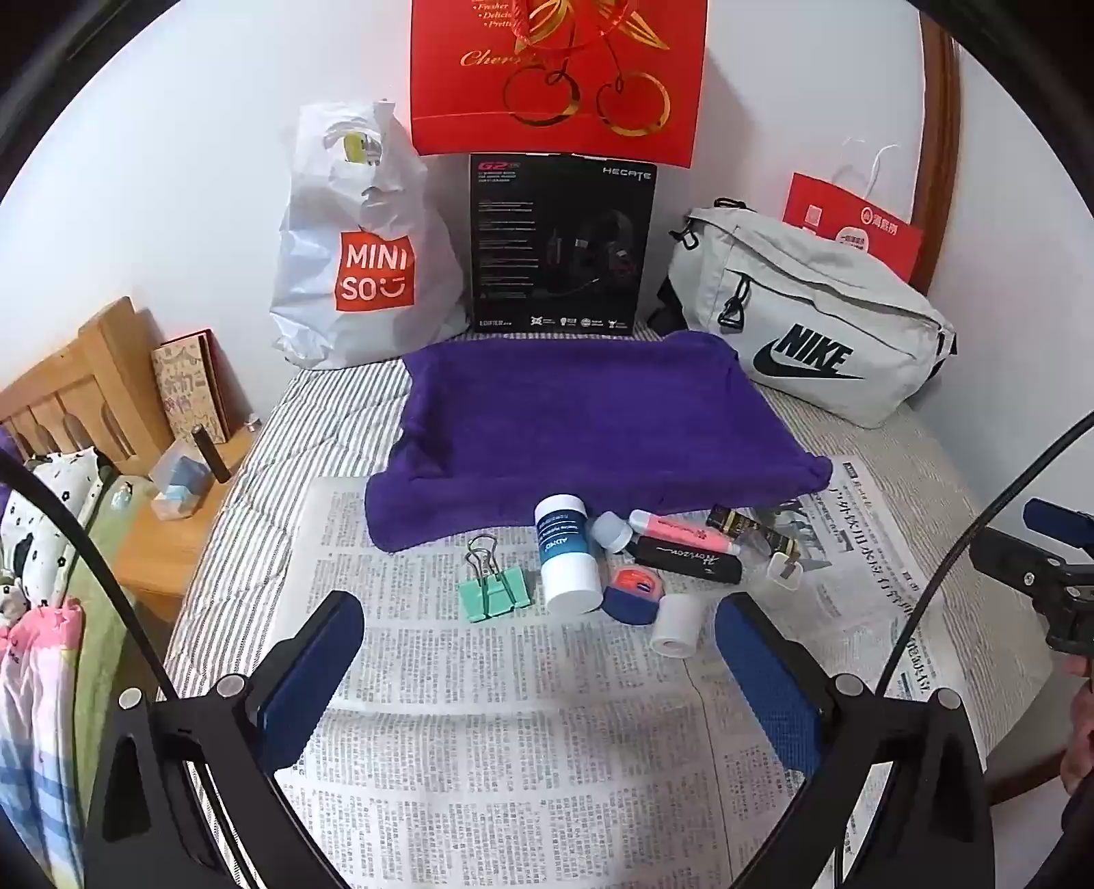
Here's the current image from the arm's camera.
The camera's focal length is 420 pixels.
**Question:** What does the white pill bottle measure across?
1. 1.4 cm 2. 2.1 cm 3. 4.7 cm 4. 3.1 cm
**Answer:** 4

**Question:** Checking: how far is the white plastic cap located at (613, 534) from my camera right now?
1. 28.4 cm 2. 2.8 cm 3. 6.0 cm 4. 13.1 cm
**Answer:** 1

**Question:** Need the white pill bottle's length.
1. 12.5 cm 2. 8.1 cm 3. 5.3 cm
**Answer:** 2

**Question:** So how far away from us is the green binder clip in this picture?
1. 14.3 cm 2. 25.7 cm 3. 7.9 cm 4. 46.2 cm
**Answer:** 2

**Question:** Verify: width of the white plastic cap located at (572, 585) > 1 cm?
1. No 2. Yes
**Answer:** 2

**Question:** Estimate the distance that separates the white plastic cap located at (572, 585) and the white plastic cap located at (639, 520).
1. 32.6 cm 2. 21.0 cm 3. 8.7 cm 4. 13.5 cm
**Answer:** 3

